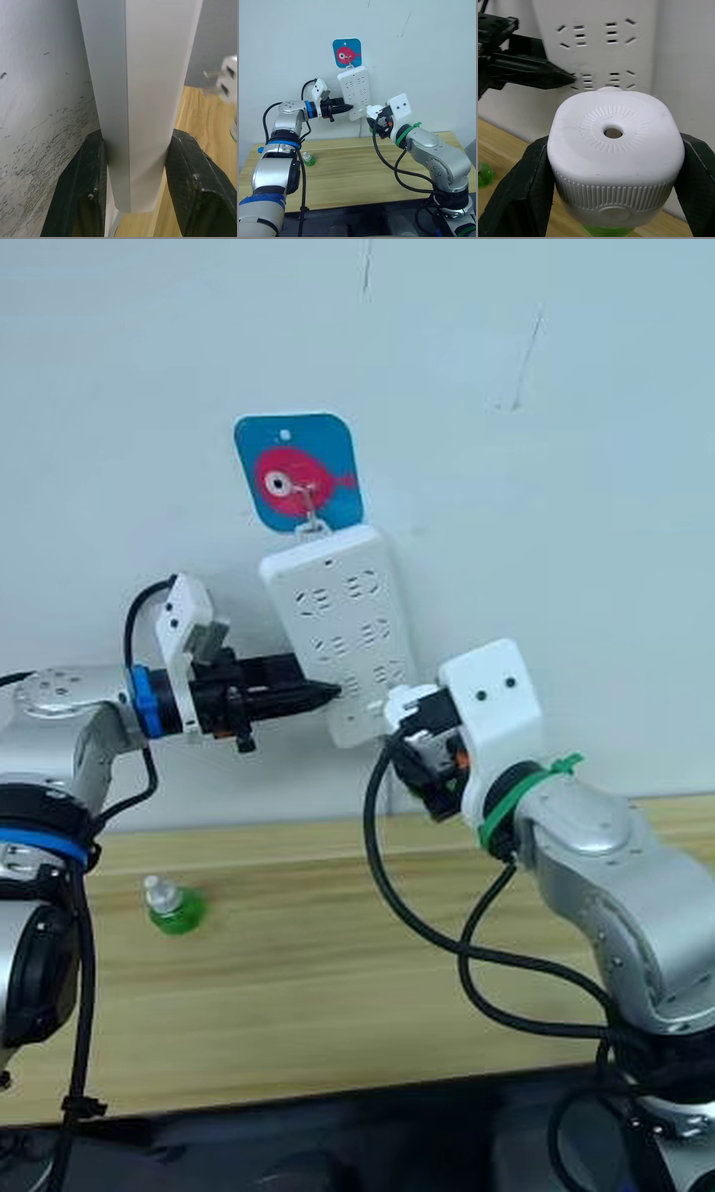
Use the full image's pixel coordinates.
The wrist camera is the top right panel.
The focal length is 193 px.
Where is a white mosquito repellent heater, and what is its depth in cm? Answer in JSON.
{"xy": [614, 143], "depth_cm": 7.8}
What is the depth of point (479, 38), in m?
0.162
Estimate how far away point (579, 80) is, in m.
0.194
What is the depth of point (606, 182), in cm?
6.6
